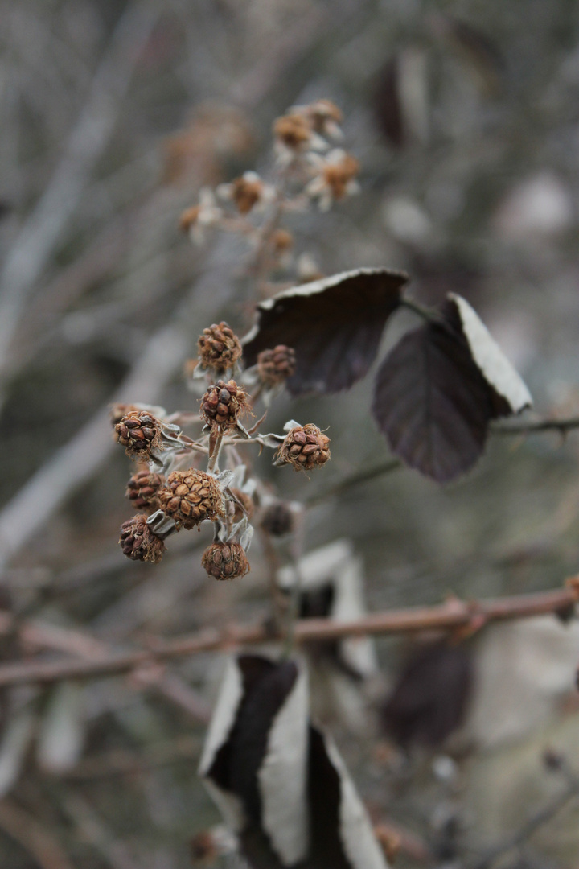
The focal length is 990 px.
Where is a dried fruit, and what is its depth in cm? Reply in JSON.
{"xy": [191, 498], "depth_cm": 15.5}
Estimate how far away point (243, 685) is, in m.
0.22
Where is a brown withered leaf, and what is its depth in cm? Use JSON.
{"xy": [445, 393], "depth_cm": 20.1}
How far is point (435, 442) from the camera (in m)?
0.20
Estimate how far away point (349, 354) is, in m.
0.20
